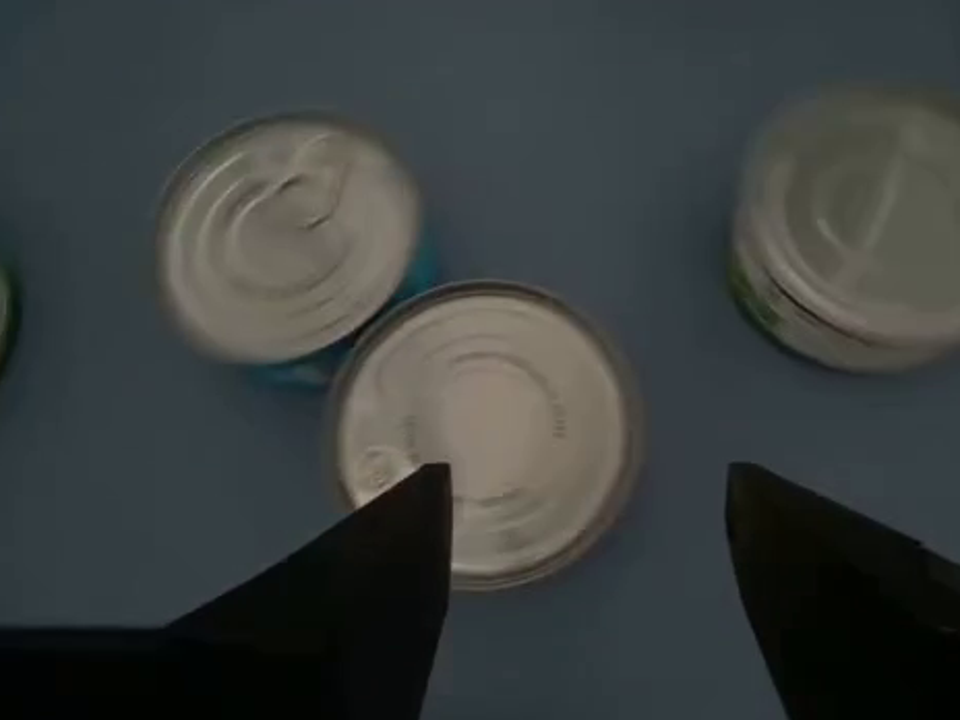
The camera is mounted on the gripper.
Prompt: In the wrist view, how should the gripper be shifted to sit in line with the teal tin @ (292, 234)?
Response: Left by 8.3 cm, up by 2.4 cm.

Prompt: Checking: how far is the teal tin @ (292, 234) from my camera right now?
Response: 20.8 cm.

